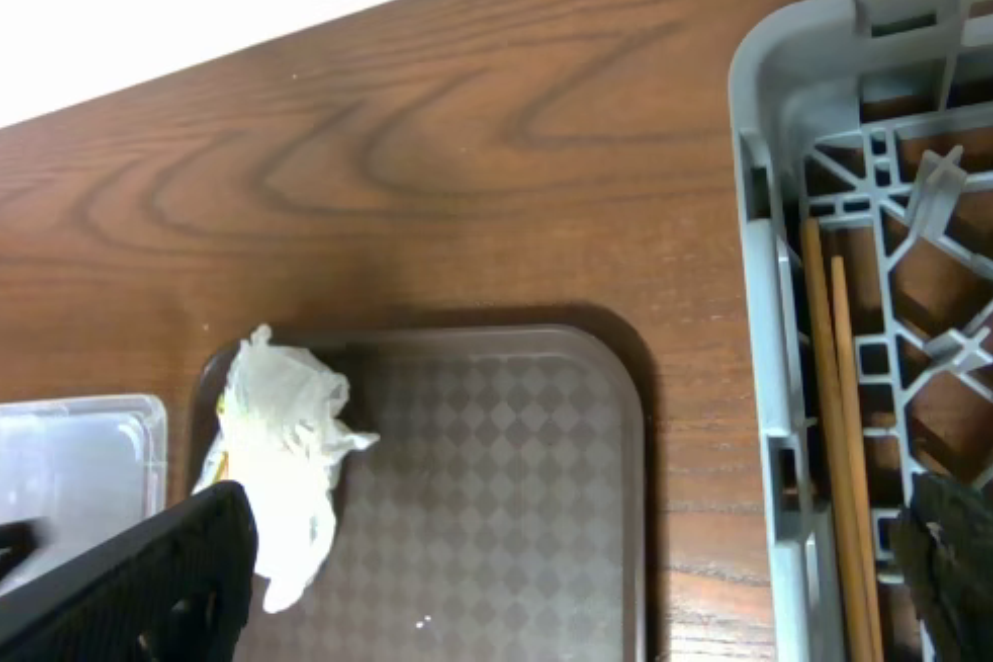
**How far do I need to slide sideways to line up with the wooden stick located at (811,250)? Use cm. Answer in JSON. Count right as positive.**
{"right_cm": 10.1}

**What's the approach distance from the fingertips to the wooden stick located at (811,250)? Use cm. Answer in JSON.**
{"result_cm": 18.5}

